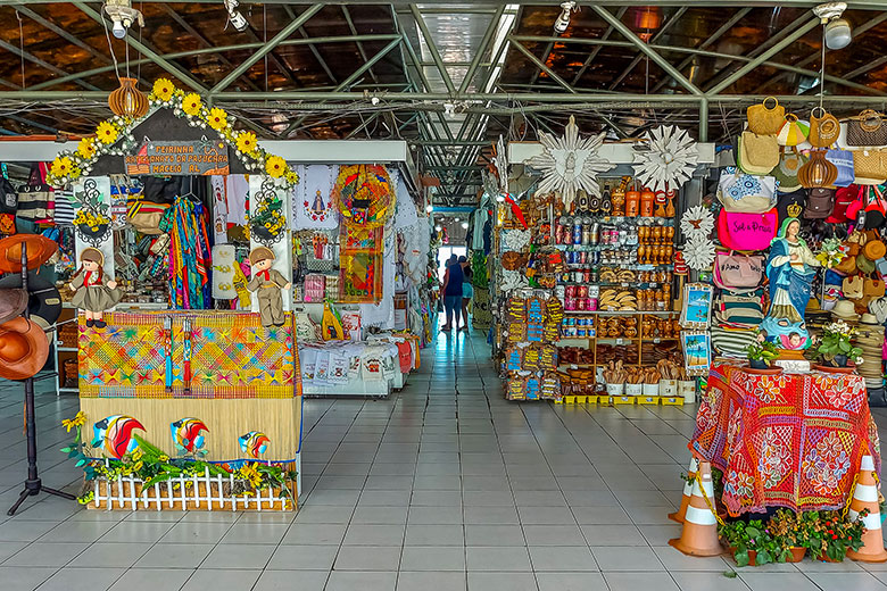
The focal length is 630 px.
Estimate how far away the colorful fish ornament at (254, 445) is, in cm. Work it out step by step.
Endpoints: (237, 442), (270, 442)
Actual size ≈ 23.1 cm
Size in pixels = 270 − 237 = 33 px
Distance from the camera = focal length × actual size / size in pixels = 630 × 23.1 / 33 = 441.0 cm
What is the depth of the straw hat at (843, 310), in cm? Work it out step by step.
Endpoints: (831, 310), (856, 310)
Actual size ≈ 32.2 cm
Size in pixels = 856 − 831 = 25 px
Distance from the camera = focal length × actual size / size in pixels = 630 × 32.2 / 25 = 811.4 cm
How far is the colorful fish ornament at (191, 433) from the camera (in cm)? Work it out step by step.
Endpoints: (170, 431), (208, 431)
Actual size ≈ 26.8 cm
Size in pixels = 208 − 170 = 38 px
Distance from the camera = focal length × actual size / size in pixels = 630 × 26.8 / 38 = 444.3 cm
